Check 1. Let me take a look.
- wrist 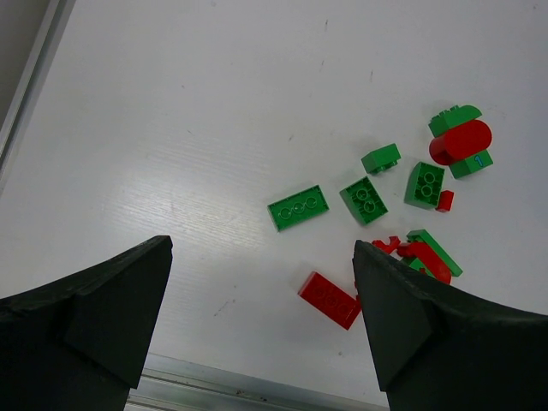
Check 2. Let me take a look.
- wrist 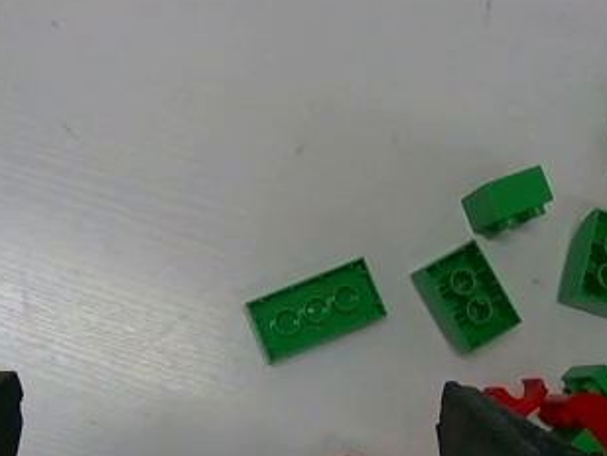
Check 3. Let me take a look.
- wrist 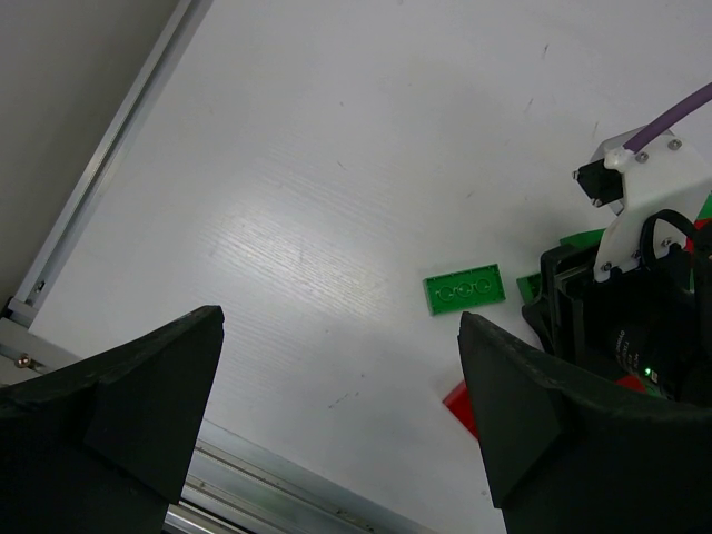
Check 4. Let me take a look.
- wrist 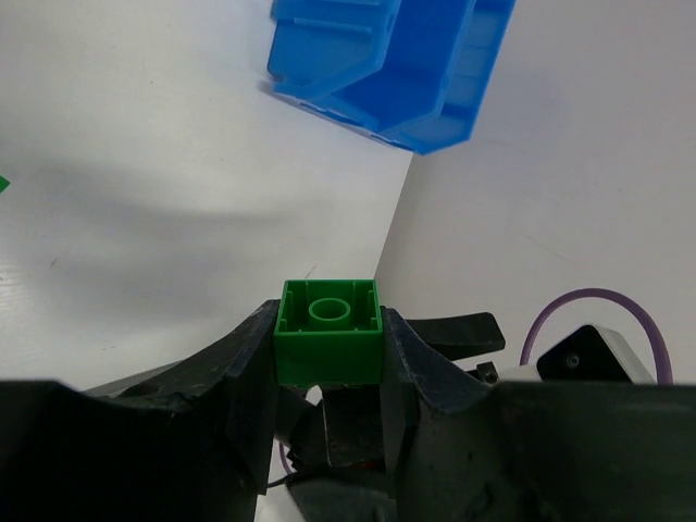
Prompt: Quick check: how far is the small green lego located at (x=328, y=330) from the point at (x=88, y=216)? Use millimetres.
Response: 232 millimeters

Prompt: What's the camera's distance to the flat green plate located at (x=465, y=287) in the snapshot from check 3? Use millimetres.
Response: 369 millimeters

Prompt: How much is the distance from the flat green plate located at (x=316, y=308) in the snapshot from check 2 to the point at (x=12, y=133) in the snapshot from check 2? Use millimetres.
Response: 173 millimeters

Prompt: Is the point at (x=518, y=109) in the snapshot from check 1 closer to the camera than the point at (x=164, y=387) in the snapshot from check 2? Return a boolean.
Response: false

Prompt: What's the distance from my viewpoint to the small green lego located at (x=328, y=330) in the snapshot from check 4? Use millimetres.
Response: 132 millimeters

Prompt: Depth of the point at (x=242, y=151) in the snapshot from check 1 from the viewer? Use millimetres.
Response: 390 millimeters

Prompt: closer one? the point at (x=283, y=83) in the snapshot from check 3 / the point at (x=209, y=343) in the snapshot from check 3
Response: the point at (x=209, y=343) in the snapshot from check 3

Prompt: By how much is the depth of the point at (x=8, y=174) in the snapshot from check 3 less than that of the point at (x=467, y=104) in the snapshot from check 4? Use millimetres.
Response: 207 millimeters

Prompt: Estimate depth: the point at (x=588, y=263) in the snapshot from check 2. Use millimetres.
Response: 406 millimeters

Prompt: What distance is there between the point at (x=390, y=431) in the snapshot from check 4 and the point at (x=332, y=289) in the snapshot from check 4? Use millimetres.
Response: 59 millimeters

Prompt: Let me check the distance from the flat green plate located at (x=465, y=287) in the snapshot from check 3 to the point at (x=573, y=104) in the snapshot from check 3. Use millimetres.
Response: 201 millimeters

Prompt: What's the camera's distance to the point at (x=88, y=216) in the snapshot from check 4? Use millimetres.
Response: 283 millimeters

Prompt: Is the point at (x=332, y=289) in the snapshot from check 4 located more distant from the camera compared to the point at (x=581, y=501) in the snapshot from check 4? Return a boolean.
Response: true

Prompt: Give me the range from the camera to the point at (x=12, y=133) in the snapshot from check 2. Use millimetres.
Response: 381 millimeters

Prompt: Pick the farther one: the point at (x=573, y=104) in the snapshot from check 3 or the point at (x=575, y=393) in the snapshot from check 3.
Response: the point at (x=573, y=104) in the snapshot from check 3

